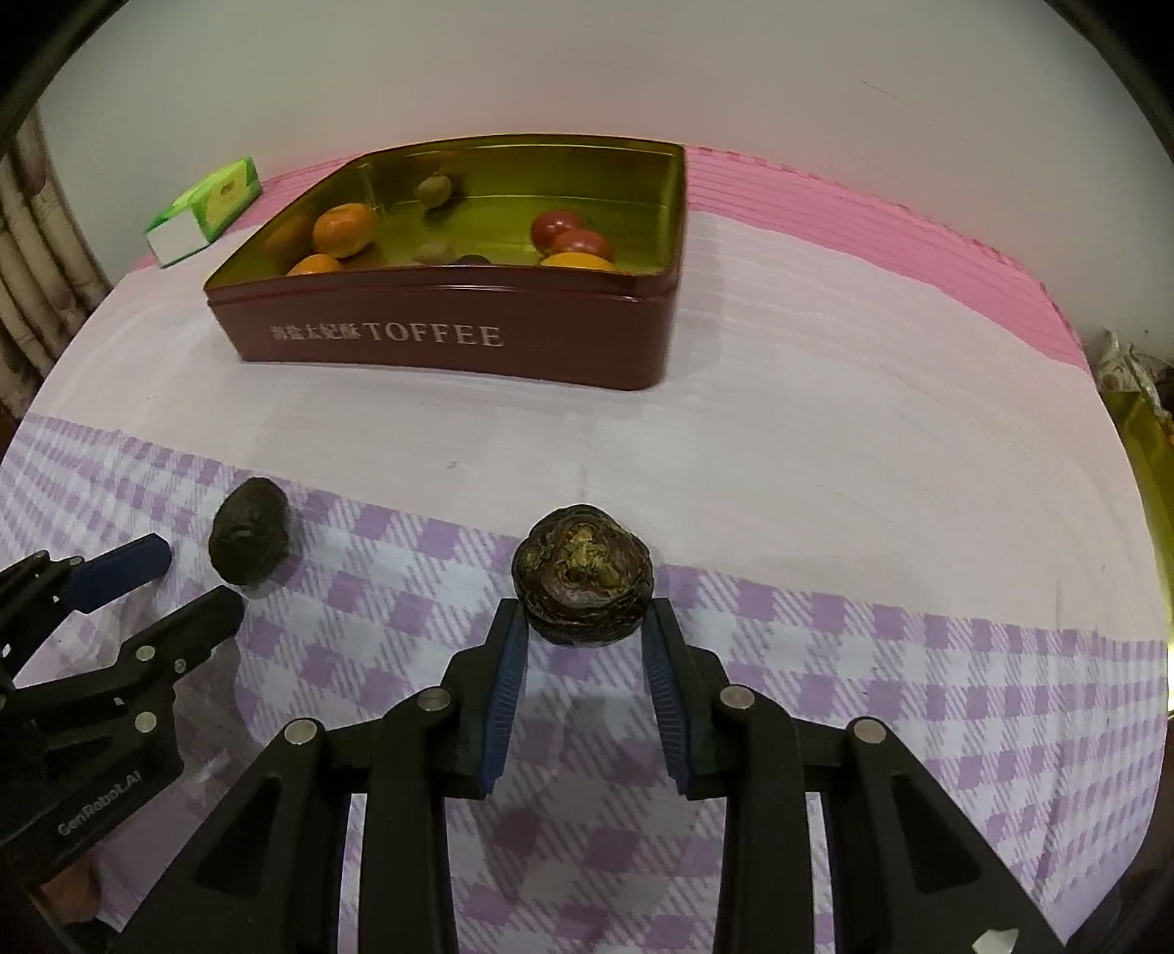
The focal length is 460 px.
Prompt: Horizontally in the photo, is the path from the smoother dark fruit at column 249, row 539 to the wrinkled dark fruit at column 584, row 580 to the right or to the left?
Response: Right

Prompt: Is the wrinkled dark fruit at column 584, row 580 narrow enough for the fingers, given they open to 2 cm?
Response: No

